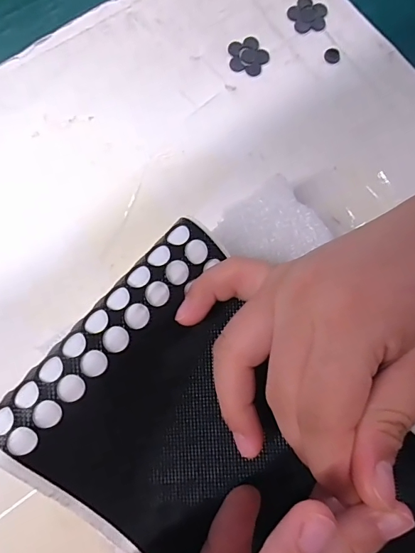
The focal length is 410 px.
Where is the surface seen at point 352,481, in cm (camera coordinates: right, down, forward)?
(4.6, 6.5, 13.1)

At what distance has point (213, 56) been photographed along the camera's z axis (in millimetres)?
270

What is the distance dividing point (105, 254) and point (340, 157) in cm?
15.5

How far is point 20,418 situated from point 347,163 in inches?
8.78

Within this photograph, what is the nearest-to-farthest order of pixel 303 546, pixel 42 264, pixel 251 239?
pixel 303 546
pixel 251 239
pixel 42 264

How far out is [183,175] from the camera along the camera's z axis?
0.25 meters

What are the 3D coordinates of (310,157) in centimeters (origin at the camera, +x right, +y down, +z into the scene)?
(6.4, -7.4, 25.6)

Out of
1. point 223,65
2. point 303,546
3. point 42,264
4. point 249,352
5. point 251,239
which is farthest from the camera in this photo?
point 223,65

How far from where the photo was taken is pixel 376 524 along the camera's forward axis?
129mm

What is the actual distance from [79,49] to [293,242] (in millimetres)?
190

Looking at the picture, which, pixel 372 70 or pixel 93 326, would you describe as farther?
pixel 372 70

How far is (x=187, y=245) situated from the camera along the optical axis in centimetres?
17.9

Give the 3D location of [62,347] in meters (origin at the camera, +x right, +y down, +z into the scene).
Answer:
(-0.058, 0.028, 0.164)

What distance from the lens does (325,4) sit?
0.28m

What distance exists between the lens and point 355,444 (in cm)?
13.2

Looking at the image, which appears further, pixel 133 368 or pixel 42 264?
pixel 42 264

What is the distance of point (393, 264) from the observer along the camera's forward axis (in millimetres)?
136

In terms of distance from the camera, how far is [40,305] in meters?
0.23

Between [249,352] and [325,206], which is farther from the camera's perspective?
[325,206]

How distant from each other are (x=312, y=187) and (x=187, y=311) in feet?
0.42

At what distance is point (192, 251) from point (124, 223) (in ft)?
0.25

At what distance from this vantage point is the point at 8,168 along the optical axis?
9.74 inches

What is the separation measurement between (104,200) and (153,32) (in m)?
0.12
